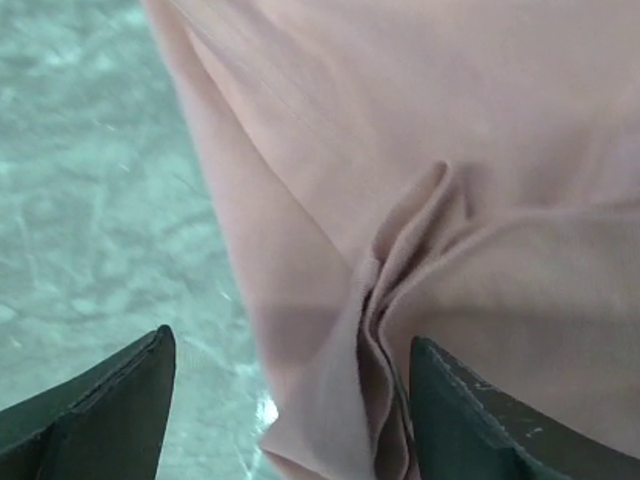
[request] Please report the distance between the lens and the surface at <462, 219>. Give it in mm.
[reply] 163 mm
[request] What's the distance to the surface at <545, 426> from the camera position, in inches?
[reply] 3.5 in
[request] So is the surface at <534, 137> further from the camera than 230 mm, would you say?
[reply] no
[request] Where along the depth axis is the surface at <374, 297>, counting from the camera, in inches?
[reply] 6.5 in
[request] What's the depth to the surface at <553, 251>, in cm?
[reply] 14.8 cm
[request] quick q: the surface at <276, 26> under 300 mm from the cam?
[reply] yes
